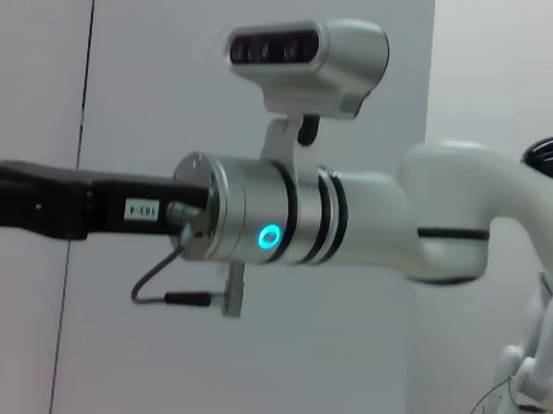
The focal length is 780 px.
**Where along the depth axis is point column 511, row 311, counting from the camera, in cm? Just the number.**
244.1

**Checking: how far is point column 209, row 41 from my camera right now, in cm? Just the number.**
91.1

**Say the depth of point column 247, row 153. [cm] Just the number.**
89.7

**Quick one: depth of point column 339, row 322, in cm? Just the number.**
86.5

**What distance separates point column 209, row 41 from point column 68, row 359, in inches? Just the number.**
16.0

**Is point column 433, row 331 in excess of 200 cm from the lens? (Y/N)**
Y

